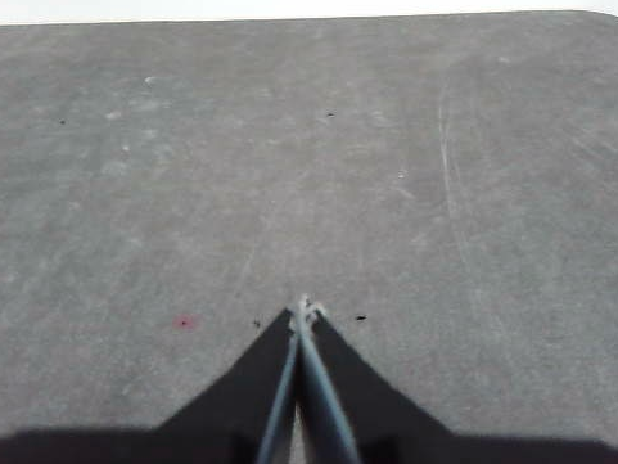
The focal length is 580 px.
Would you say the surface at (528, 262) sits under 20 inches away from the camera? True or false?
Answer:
true
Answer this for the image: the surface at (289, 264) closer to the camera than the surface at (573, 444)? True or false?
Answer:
false
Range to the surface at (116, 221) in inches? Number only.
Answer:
14.5
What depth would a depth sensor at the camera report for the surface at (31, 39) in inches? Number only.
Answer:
26.1
